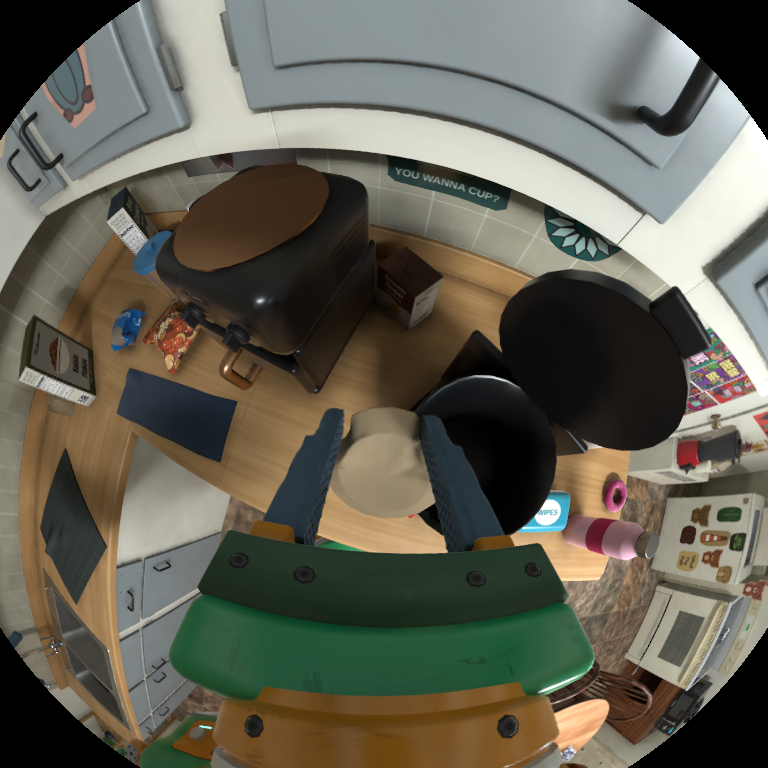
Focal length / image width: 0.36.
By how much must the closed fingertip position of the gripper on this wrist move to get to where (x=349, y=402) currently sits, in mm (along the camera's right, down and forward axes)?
(-66, 11, 360)

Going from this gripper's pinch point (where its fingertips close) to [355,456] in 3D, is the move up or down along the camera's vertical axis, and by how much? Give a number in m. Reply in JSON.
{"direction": "down", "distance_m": 0.019}

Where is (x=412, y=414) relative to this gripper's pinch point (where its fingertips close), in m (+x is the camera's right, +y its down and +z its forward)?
(0.018, -0.007, -0.006)

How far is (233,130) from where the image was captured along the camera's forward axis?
0.396 feet

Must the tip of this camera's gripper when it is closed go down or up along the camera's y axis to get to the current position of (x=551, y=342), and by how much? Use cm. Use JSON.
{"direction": "up", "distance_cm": 5.2}

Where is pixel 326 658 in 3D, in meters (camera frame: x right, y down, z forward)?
(-0.009, 0.045, 0.028)

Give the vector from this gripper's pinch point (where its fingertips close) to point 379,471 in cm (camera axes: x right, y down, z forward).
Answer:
(-0.2, 2.9, -0.2)

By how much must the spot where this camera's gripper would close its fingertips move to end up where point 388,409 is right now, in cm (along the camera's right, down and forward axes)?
(0.4, -1.0, -0.6)

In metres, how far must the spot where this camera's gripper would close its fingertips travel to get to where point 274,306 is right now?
0.174

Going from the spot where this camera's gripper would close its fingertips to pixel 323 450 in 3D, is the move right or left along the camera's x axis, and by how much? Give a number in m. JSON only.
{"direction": "left", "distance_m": 0.025}

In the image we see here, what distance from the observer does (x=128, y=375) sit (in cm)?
51.2

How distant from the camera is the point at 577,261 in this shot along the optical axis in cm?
43.3

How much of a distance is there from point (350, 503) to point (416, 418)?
7.8 cm

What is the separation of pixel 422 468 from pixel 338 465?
0.171 ft

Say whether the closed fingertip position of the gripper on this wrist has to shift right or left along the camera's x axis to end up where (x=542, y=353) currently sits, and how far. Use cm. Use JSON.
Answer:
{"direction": "right", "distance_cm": 11.3}

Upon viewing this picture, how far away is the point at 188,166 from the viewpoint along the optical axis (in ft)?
1.376

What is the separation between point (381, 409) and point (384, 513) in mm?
76

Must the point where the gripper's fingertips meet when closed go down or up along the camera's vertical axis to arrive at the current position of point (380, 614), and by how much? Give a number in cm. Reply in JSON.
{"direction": "down", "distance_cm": 1.9}

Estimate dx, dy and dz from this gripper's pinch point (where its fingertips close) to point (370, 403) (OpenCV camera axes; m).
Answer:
(-0.025, 0.013, 0.361)

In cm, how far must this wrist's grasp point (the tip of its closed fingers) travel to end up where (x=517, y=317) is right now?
11.5
